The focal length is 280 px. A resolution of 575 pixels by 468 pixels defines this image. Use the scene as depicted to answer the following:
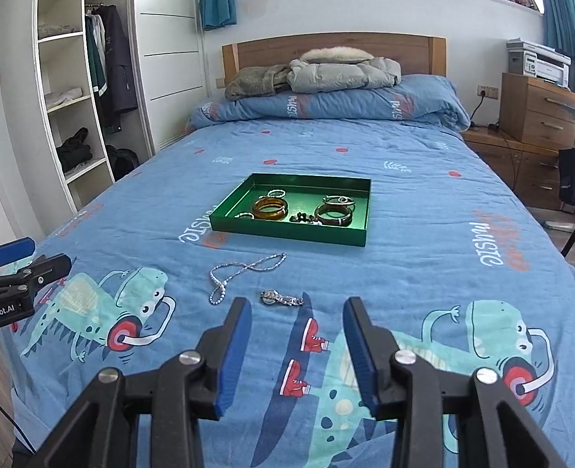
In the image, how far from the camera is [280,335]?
34.0 cm

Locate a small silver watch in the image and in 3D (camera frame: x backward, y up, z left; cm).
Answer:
(281, 298), at (-38.8, -9.0, 0.9)

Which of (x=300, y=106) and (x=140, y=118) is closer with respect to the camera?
(x=300, y=106)

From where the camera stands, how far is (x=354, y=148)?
94.5 centimetres

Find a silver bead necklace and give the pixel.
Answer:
(242,270)

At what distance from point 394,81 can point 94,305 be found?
157.5 cm

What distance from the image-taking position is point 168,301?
0.410 meters

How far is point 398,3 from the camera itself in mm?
1287

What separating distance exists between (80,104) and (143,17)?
0.662m

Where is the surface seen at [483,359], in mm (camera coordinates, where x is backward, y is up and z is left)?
(-260, -155, -239)

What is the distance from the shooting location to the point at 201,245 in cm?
51.8

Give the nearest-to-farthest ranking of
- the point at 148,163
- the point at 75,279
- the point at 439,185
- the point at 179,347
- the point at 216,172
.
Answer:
the point at 179,347, the point at 75,279, the point at 439,185, the point at 216,172, the point at 148,163

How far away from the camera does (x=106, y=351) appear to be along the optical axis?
331mm

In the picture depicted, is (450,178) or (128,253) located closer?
(128,253)

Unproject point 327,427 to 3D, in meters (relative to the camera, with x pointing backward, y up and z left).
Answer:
(-0.240, -0.199, -0.039)

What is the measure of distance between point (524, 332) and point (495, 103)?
195.2 centimetres

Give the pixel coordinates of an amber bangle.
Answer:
[271, 208]

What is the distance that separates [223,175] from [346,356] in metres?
0.639

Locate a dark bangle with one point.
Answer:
(335, 215)

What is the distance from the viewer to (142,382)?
0.228ft

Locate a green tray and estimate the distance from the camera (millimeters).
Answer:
(287, 235), 506 millimeters

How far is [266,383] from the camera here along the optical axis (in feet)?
0.946
